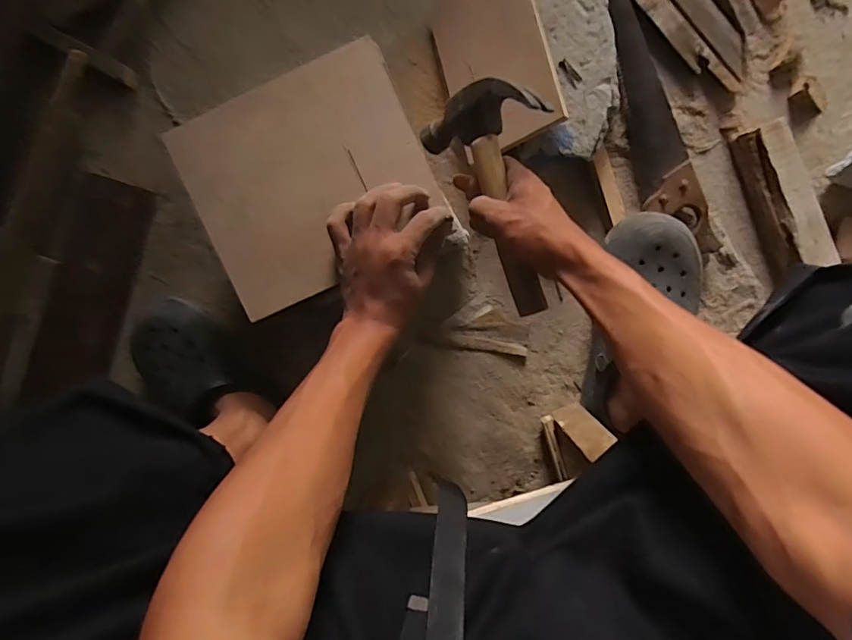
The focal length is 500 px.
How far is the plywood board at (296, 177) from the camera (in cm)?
48.3
